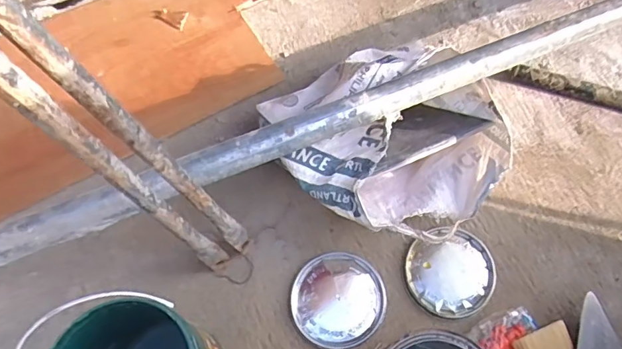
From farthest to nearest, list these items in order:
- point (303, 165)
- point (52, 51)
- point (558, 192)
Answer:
point (558, 192)
point (303, 165)
point (52, 51)

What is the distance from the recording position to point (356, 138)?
745mm

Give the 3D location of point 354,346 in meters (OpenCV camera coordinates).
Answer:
(0.069, 0.267, 0.744)

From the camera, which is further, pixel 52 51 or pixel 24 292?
pixel 24 292

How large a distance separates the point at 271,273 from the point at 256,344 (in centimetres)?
11.0

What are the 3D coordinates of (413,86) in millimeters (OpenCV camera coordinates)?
(145, -125, 668)

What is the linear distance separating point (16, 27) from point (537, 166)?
31.61 inches

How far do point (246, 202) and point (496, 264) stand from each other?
17.33 inches

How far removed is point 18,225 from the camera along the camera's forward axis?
0.62m

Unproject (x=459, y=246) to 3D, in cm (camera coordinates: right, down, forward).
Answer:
(25.0, 12.1, 78.8)

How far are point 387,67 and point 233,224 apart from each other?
12.93 inches

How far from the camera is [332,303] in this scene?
0.77 m

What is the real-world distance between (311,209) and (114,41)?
52.3 cm

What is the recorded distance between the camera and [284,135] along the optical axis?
65.0 centimetres

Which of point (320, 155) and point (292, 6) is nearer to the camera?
point (320, 155)

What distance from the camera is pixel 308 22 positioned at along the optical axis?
3.185 ft

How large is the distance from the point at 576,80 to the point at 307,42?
52.4 centimetres

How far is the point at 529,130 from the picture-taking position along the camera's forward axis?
0.87 meters

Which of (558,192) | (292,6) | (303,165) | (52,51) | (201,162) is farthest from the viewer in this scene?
(292,6)

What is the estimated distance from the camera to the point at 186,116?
0.89 meters

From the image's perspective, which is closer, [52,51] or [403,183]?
[52,51]

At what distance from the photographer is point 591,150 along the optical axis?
2.746 feet

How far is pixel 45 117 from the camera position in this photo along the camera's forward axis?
35.4 cm
